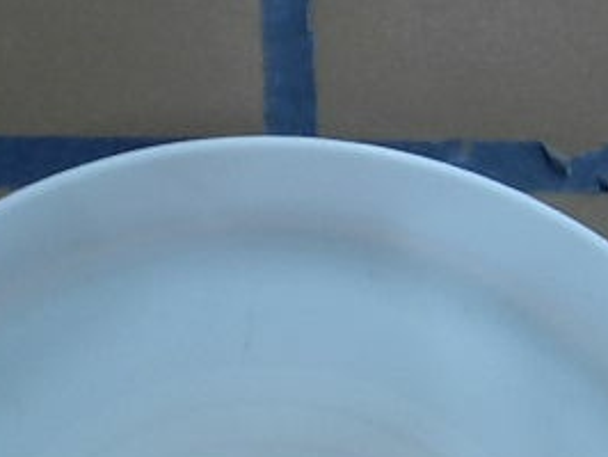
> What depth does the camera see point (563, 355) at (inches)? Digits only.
7.5
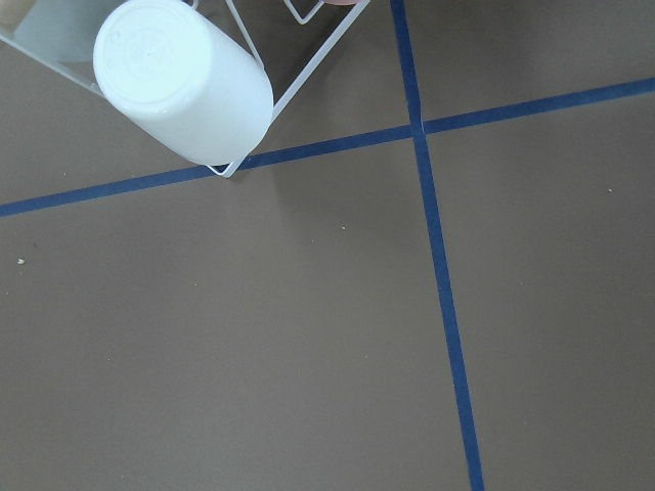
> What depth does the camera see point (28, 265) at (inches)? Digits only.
15.7
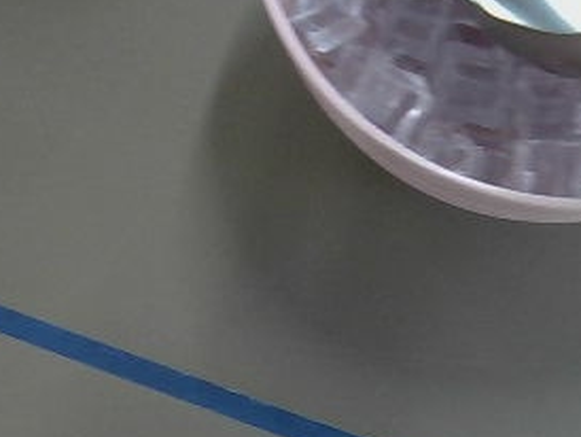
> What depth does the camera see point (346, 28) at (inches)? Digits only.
13.9
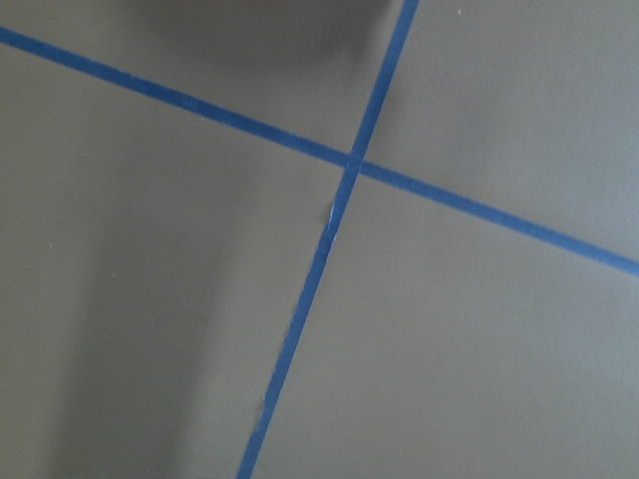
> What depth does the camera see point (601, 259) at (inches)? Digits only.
13.6
